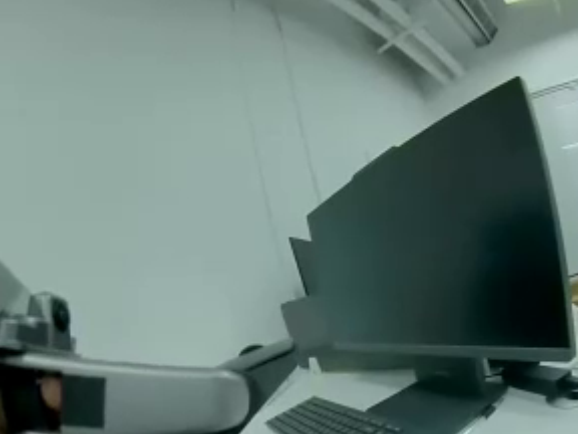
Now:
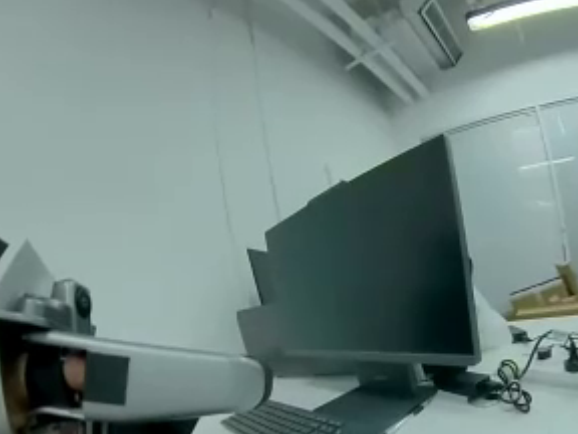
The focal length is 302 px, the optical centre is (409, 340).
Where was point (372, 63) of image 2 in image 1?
[405, 44]
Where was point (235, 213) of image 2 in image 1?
[274, 203]
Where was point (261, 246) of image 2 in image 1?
[304, 234]
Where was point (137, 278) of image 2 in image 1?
[177, 274]
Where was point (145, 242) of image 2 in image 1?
[183, 237]
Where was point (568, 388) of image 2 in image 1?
out of view
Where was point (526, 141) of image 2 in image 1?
[572, 117]
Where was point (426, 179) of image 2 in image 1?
[500, 134]
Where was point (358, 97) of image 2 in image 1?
[393, 80]
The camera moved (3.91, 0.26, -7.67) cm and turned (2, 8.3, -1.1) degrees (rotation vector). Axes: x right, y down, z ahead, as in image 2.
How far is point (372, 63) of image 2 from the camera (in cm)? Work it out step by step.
In image 1: (405, 44)
Lens distortion: too large to triangulate
Estimated depth ≈ 192.1 cm
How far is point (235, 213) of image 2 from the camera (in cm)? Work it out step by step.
In image 1: (274, 203)
Lens distortion: too large to triangulate
Estimated depth ≈ 127.2 cm
